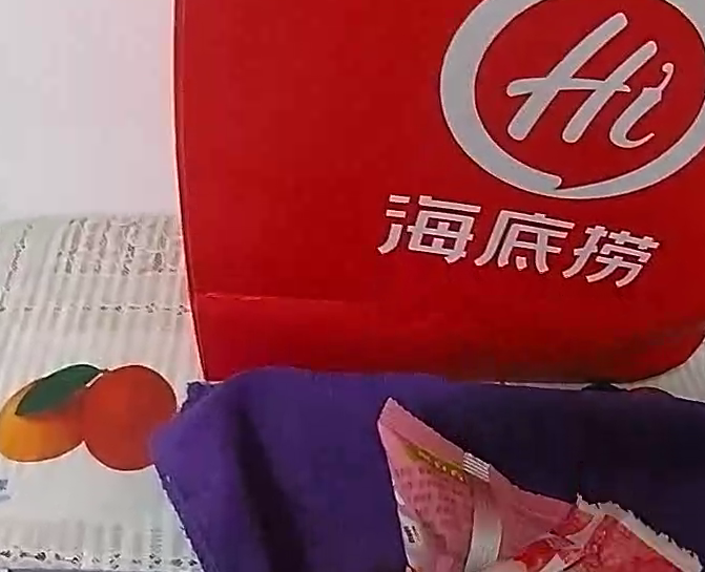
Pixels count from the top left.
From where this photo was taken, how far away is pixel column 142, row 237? I'd estimate 12.8 inches.
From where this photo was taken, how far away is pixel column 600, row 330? I'd estimate 9.8 inches.
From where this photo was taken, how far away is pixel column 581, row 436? I'd estimate 9.4 inches.
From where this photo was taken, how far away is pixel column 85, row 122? I'd estimate 11.7 inches.
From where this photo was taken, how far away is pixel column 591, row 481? I'd estimate 9.3 inches.
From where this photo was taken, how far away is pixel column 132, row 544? I'd estimate 8.5 inches.
